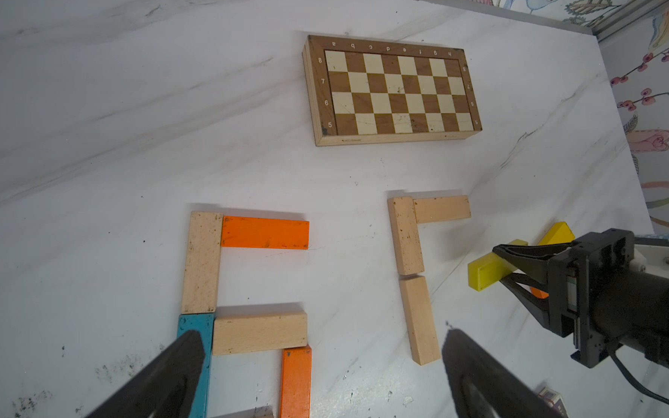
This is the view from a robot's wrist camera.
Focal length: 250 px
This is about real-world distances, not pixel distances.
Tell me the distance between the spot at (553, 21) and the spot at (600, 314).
63.4 cm
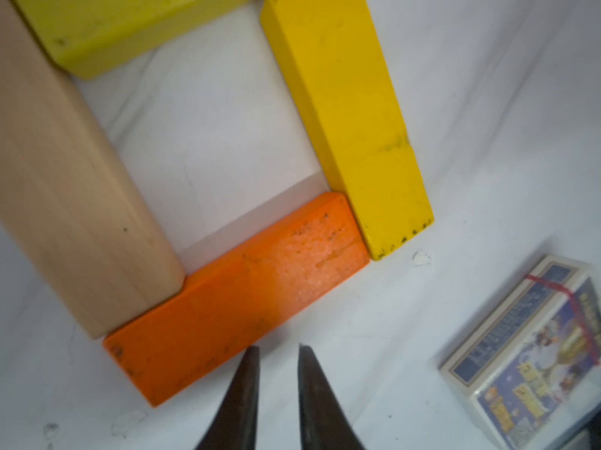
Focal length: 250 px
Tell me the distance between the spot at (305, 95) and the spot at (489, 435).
18.8 cm
